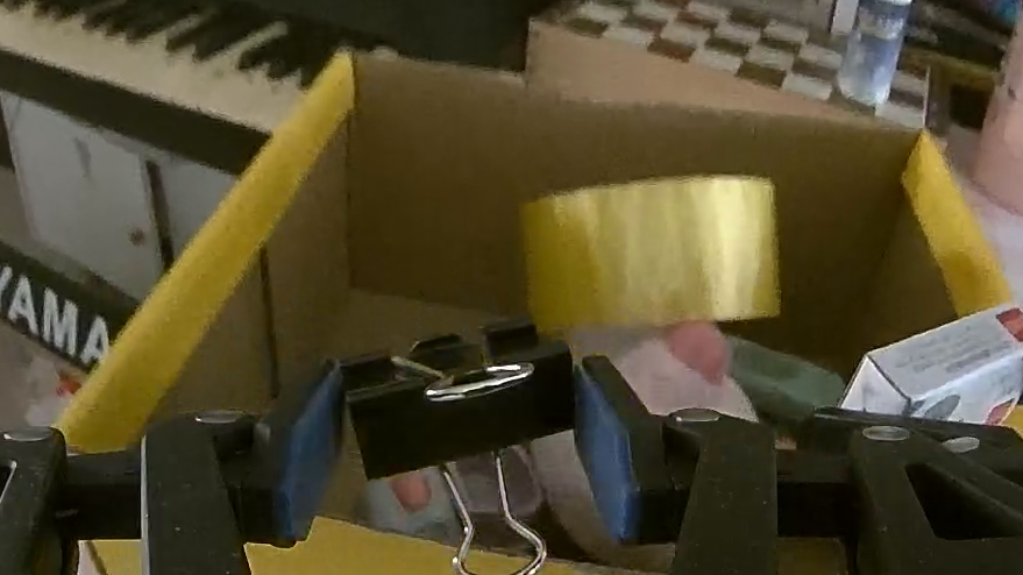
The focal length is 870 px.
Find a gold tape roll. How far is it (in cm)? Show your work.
Pixel: (665, 249)
Opposite edges: (526, 260), (775, 246)
Size in pixels = sqrt((775 - 526)^2 + (260 - 246)^2) = 249 px
True size: about 7.8 cm
Depth = focal length * true size / size in pixels = 870 * 7.8 / 249 = 27.3 cm
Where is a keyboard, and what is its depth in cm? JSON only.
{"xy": [172, 7], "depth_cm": 65.2}
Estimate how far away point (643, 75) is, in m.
0.553
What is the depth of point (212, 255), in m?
0.228
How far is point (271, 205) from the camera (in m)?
0.269
